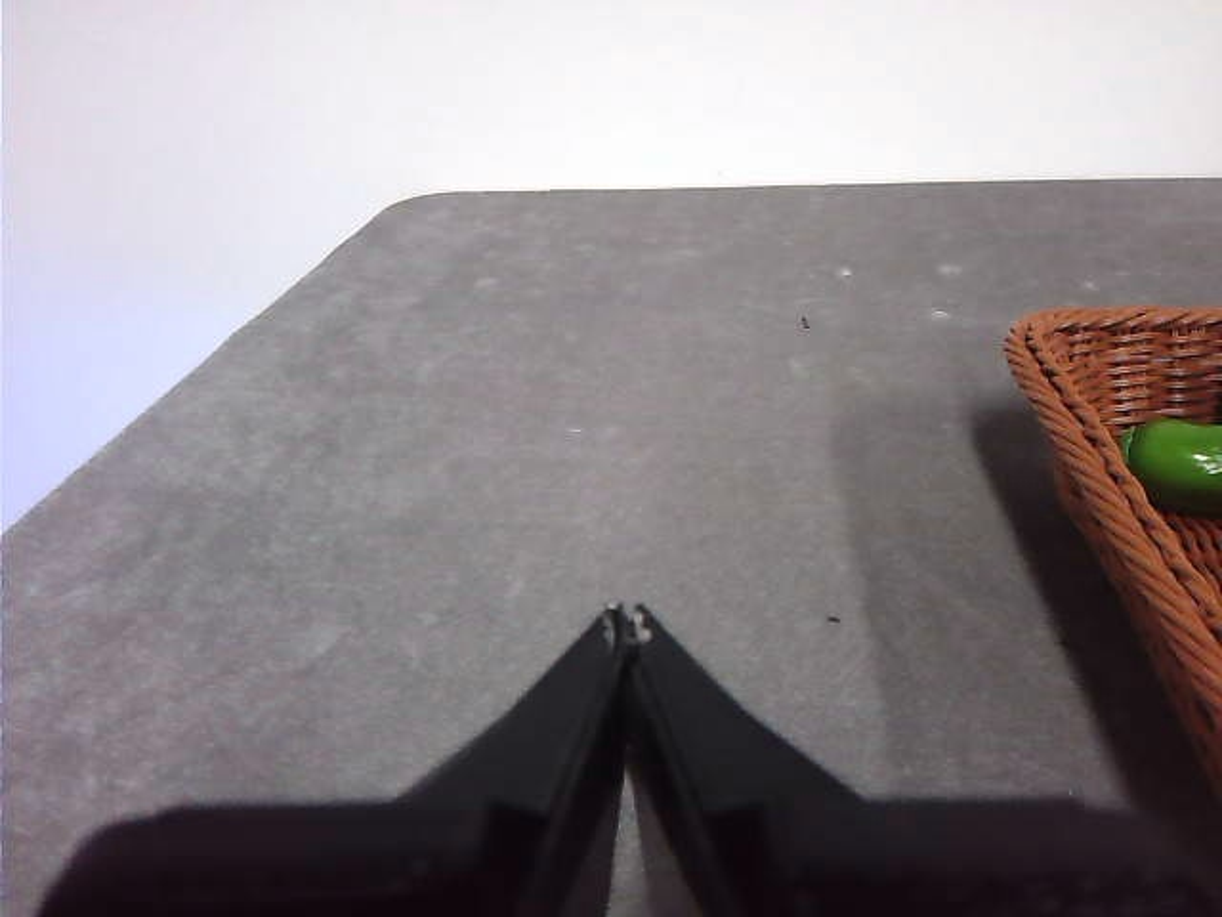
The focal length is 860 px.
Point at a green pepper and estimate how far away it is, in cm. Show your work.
Pixel: (1173, 457)
Edge pixels: (1171, 419), (1171, 509)
Span in pixels = 509 - 419 = 90 px
True span ≈ 3.3 cm
Distance from the camera = focal length · true span / span in pixels = 860 · 3.3 / 90 = 31.5 cm
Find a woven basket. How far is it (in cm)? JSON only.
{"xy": [1100, 371], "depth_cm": 34.9}
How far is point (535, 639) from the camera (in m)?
0.300
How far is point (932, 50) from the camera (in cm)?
67.8
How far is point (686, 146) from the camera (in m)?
0.729
